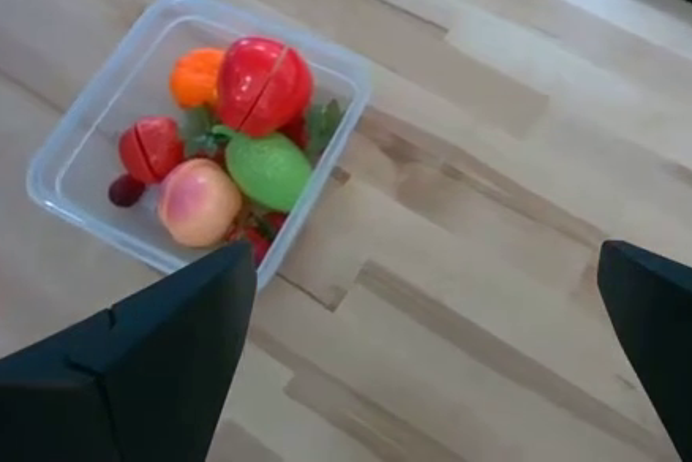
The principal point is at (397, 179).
Prompt: If the camera's axes are x right, y up, z backward, what are the coordinates of the produce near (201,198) relative to the camera, in cm?
Response: (-12.2, -1.4, -32.4)

